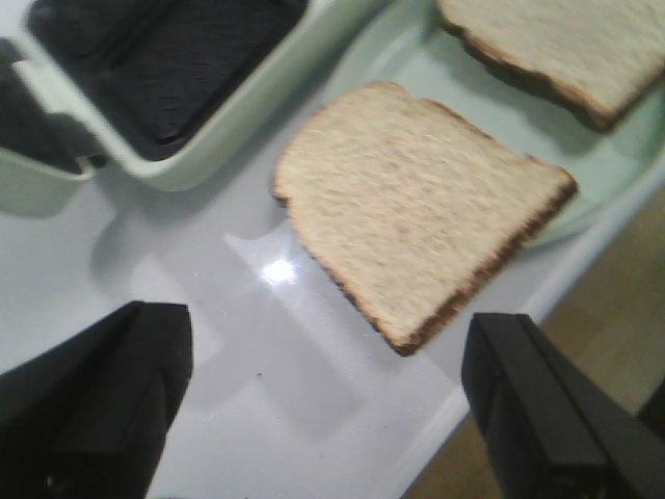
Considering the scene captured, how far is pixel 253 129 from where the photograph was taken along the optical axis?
1.025 feet

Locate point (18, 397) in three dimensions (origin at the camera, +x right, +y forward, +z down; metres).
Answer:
(-0.043, 0.070, 0.023)

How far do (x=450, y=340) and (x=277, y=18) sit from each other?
207 millimetres

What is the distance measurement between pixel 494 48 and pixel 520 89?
3.0cm

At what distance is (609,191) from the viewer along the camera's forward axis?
0.243 m

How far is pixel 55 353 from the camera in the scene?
8.3cm

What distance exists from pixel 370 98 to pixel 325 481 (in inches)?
7.91

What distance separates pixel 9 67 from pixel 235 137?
0.166m

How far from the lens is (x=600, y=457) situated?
69 mm

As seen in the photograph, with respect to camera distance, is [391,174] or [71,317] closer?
[391,174]

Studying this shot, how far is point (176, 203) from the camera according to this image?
0.352 metres

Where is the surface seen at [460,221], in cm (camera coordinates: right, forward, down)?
(5.8, 23.2, -0.2)

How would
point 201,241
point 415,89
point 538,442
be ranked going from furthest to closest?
point 201,241 > point 415,89 > point 538,442

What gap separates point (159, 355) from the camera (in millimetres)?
91

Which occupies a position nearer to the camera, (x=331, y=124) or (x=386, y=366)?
(x=386, y=366)

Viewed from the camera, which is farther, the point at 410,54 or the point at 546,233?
the point at 410,54

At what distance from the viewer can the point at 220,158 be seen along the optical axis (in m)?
0.306

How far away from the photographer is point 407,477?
23.6cm

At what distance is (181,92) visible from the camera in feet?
1.020

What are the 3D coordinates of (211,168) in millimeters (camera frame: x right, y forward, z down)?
(-73, 306, -34)

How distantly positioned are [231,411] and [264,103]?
0.579ft

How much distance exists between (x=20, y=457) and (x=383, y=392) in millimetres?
205

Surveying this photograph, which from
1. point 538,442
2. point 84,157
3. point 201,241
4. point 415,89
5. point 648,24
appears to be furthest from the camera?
point 201,241
